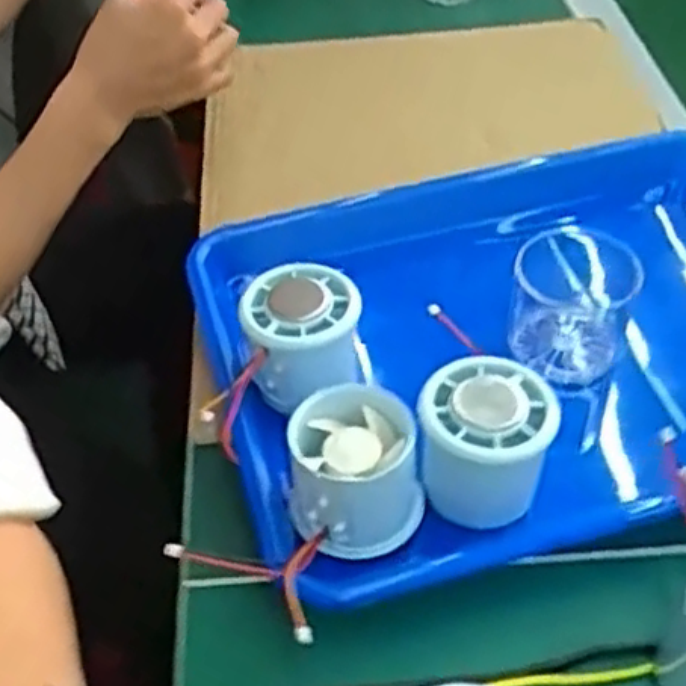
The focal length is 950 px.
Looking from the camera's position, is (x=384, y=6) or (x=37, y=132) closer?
(x=37, y=132)

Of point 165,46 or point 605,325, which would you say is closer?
point 605,325

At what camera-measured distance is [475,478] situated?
0.422 meters

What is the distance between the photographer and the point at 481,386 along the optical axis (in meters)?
0.411

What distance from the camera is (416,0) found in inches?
32.48

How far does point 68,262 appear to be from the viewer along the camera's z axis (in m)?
0.770

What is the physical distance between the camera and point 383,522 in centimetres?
40.6

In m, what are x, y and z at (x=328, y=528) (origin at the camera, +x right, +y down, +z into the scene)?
(-0.006, 0.078, 0.401)

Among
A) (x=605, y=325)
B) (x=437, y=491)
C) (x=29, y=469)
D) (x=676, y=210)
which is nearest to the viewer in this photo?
(x=29, y=469)

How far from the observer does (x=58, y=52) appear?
3.823 feet

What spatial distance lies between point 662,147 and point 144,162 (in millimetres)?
371

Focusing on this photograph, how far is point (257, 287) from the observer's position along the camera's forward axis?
0.457 metres

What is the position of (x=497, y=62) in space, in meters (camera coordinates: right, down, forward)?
(0.121, -0.220, 0.752)

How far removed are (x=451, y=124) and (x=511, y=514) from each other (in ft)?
1.586

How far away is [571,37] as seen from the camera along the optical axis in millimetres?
702

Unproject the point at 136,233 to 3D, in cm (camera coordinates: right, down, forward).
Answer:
(-16.2, -8.6, 73.8)

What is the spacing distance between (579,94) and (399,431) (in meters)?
0.432

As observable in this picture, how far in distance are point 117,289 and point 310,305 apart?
1.181ft

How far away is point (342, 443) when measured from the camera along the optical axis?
1.326 ft

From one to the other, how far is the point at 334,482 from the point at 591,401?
176 mm

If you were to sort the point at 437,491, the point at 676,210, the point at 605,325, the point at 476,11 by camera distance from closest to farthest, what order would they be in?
the point at 437,491 < the point at 605,325 < the point at 676,210 < the point at 476,11

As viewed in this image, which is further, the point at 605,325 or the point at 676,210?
the point at 676,210

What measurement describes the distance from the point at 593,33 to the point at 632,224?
0.206 metres
